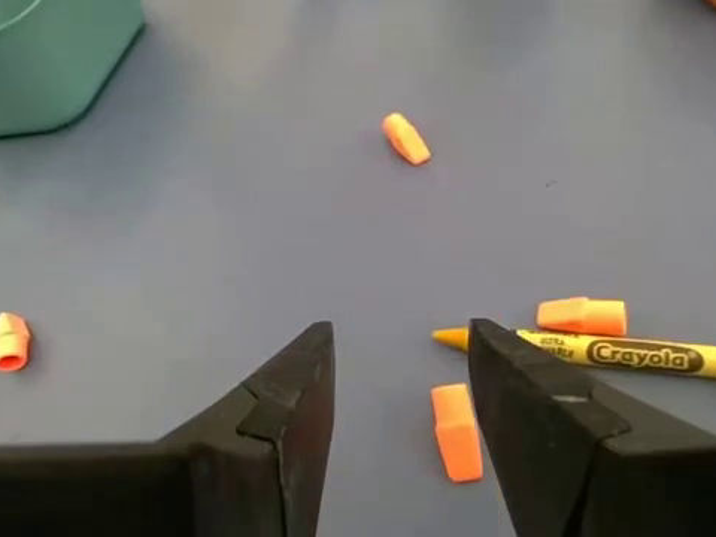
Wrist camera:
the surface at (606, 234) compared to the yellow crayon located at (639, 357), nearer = The yellow crayon located at (639, 357).
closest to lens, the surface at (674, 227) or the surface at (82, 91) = The surface at (674, 227).
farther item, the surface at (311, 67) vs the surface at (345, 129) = The surface at (311, 67).
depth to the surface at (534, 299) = 15.9 centimetres.
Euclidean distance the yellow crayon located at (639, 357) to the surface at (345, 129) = 15.7 centimetres.
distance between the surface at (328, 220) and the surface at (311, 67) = 11.9 centimetres.
